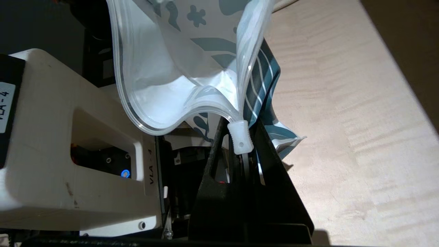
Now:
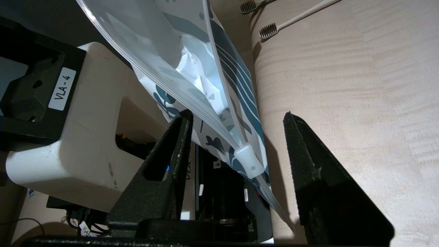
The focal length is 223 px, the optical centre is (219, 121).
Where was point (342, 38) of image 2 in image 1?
[290, 42]
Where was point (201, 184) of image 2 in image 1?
[165, 185]
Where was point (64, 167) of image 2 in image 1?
[14, 197]
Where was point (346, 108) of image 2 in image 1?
[297, 107]
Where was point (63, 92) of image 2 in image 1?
[1, 111]
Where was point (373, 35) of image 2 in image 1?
[316, 40]
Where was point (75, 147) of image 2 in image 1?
[24, 173]
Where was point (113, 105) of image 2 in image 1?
[64, 119]
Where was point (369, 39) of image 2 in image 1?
[313, 44]
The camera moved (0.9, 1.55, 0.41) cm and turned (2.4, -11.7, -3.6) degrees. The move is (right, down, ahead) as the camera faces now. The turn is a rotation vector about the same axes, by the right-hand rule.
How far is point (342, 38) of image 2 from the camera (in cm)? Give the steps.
Same point in image 1: (290, 42)
Lens distortion: small
Corrected for the turn = (290, 42) rotated by (-2.4, 11.7, 3.6) degrees = (348, 52)
Disparity in y = 52 - 38 = 14 px
Pixels from centre = 52 - 121 = -69 px
Depth = (focal length * move down - pixels from centre * move ahead) / disparity = (223 * 1.55 - (-69) * 0.41) / 14 = (345.65 - (-28.29)) / 14 = 373.94 / 14 = 26.7 cm
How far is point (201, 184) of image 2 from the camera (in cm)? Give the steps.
Same point in image 1: (165, 185)
Lens distortion: small
Corrected for the turn = (165, 185) rotated by (-2.4, 11.7, 3.6) degrees = (207, 191)
Disparity in y = 191 - 184 = 7 px, too small to triangulate
Estimated depth: about 40.3 cm
